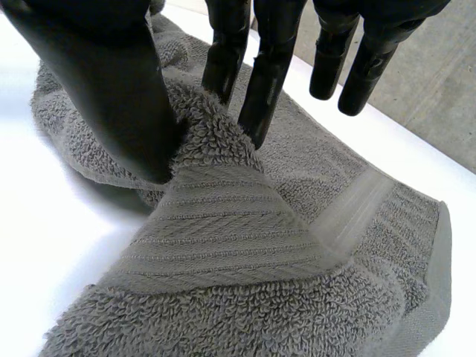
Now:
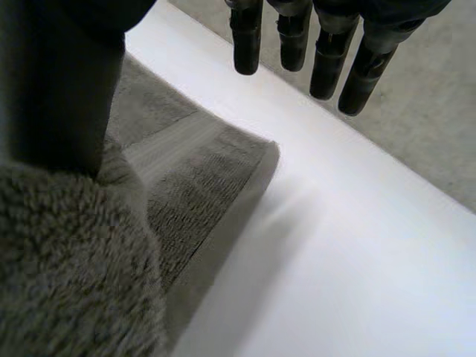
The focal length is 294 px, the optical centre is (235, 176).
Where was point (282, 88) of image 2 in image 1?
[417, 143]
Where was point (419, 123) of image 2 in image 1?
out of view
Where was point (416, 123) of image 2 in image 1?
out of view
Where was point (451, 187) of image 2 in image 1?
out of view
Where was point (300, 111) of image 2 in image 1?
[438, 167]
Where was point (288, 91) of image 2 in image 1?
[422, 146]
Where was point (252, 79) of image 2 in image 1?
[387, 133]
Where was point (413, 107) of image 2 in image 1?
out of view
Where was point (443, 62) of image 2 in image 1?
out of view
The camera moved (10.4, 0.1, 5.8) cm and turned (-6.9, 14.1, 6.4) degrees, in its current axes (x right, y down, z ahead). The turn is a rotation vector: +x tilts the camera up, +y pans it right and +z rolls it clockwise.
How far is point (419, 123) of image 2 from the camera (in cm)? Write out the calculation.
Match in image 1: out of view, so can't triangulate
Depth by eye ≈ 50.6 cm
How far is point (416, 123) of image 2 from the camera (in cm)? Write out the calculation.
Match in image 1: out of view, so can't triangulate
Depth by eye ≈ 50.8 cm
